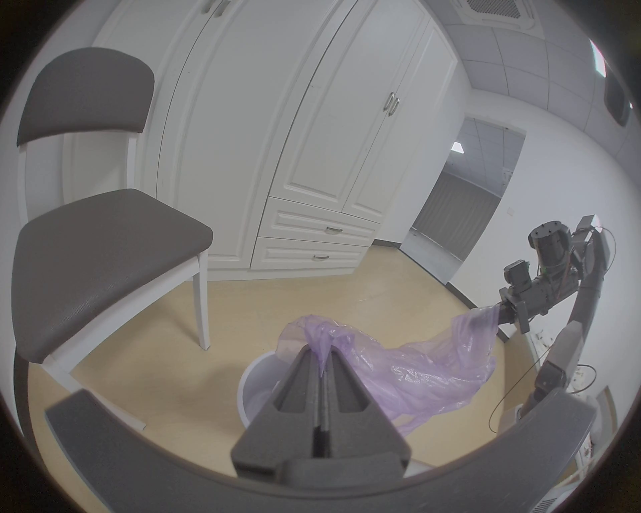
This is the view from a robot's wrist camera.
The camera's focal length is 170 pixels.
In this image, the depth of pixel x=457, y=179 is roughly 459.5 centimeters.
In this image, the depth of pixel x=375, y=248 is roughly 214.7 centimeters.
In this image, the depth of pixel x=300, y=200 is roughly 71.6 centimeters.
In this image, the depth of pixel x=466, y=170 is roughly 393.3 centimeters.
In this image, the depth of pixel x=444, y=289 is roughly 197.6 centimeters.
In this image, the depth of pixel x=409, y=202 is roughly 214.0 centimeters.
